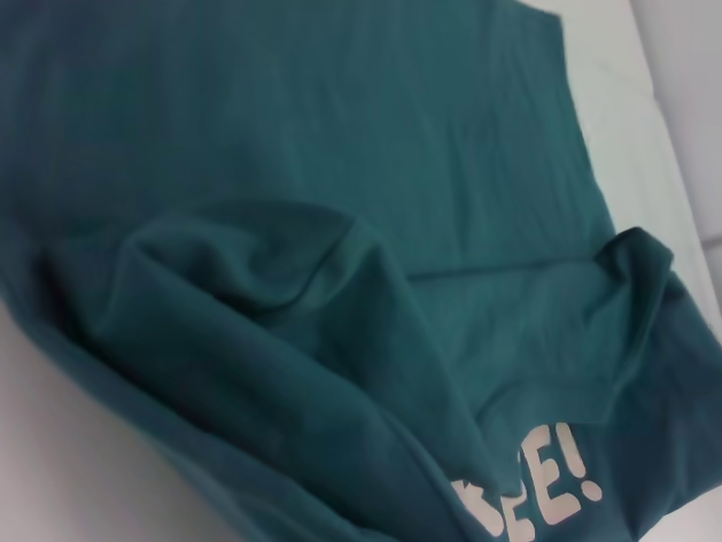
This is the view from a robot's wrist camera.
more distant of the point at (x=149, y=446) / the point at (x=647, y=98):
the point at (x=647, y=98)
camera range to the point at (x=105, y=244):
23.1 cm
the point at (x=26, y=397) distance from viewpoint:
20.3 cm
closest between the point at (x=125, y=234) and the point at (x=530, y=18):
the point at (x=125, y=234)
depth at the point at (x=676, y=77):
85.2 cm
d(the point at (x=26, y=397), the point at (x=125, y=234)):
6.3 cm
